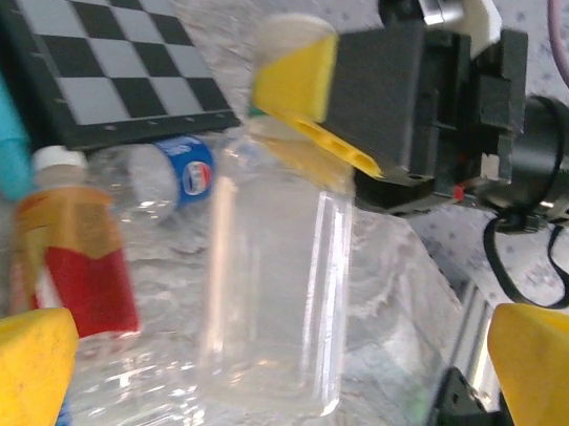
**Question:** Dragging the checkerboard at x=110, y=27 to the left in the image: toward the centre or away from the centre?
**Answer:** away from the centre

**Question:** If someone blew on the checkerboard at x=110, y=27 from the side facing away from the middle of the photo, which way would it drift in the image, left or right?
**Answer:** right

